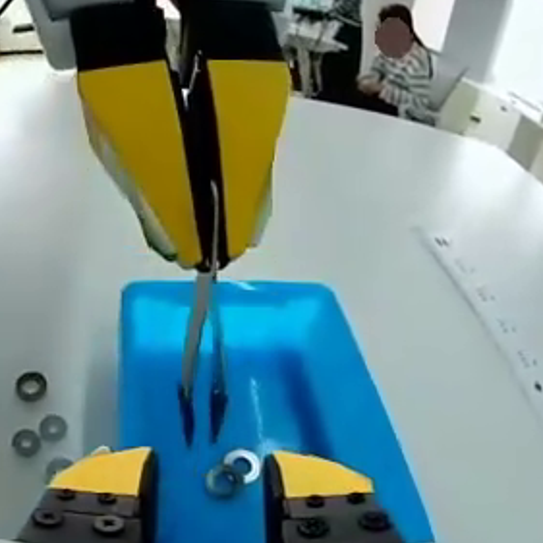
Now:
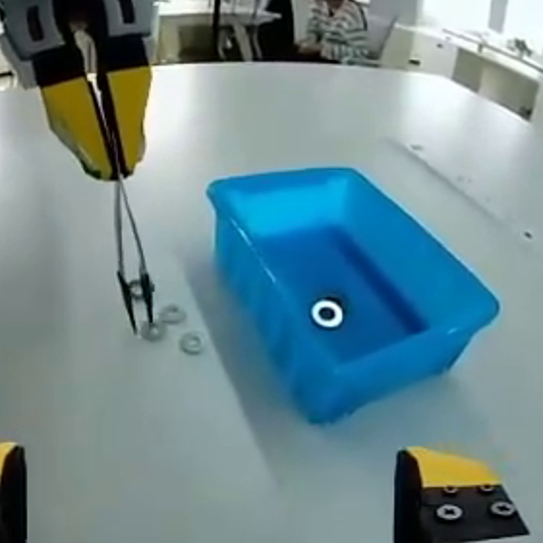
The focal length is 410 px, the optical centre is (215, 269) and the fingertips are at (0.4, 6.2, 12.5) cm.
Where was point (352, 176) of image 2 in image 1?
[323, 297]
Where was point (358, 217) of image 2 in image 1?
[318, 350]
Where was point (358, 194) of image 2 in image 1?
[325, 321]
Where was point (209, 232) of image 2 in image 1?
[114, 341]
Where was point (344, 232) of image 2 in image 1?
[301, 364]
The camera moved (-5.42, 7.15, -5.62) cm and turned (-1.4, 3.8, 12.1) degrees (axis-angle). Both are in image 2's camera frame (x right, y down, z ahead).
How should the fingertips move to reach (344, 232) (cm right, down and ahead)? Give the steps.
In image 1: (301, 364)
Lens distortion: small
With the camera's turn undone = (301, 364) rotated by (1.4, -3.8, -12.1) degrees = (289, 336)
Disparity in y = 336 − 232 = 104 px
Pixels from centre = 336 − 269 = 67 px
Depth = (focal length × move down − pixels from centre × move ahead) ÷ disparity = (410 × 7.15 − 67 × (-5.62)) ÷ 104 = (2931.5 − (-376.54)) ÷ 104 = 3308.04 ÷ 104 = 31.8 cm
Right of the camera ≈ 10.5 cm
Down from the camera ≈ -3.0 cm
From the fingertips = (right, down, depth) − fingertips = (10.5, -3.0, 31.8) − (0.4, 6.2, 12.5) = (10.1, -9.2, 19.3) cm
Would the fingertips close on that exact spot? no
